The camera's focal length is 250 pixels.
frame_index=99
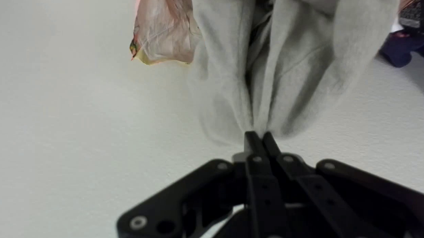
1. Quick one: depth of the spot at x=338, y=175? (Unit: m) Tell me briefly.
Maybe 0.112 m.
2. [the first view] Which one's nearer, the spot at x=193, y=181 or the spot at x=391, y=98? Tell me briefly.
The spot at x=193, y=181, I think.
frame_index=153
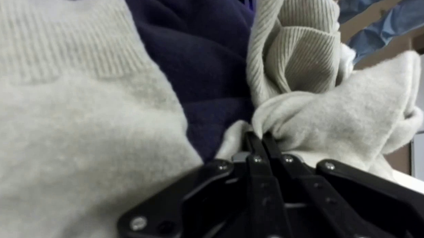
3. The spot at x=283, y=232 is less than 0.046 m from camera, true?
Nope.
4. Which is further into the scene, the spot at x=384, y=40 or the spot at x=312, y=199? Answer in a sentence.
The spot at x=384, y=40 is the farther one.
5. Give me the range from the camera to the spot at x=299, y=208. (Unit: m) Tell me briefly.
Roughly 0.095 m.
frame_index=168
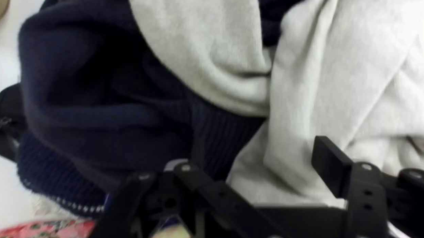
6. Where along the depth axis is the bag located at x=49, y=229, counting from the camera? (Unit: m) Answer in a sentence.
Its depth is about 0.327 m.
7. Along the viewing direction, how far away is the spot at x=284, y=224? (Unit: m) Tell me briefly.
Depth: 0.086 m.
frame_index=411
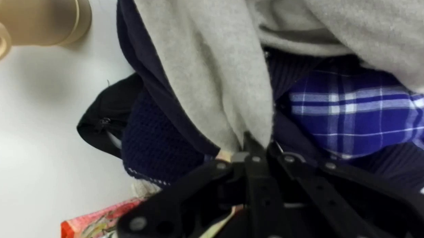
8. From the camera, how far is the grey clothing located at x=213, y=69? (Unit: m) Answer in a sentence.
The depth is 0.162 m.
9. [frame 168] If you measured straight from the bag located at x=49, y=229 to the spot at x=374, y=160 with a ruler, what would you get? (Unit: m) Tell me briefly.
Roughly 0.378 m.
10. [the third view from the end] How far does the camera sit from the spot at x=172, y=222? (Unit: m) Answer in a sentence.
It's roughly 0.087 m from the lens.
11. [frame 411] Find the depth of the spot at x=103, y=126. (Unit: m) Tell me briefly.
Close to 0.369 m.
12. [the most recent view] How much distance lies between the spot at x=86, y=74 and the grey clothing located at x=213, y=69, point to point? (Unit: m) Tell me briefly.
approx 0.286 m
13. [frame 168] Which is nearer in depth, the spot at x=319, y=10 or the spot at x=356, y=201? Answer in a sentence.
It looks like the spot at x=356, y=201 is nearer.
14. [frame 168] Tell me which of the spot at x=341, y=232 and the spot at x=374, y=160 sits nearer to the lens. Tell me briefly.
The spot at x=341, y=232, I think.
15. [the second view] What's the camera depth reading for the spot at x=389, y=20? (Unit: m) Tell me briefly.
Looks like 1.226 m.
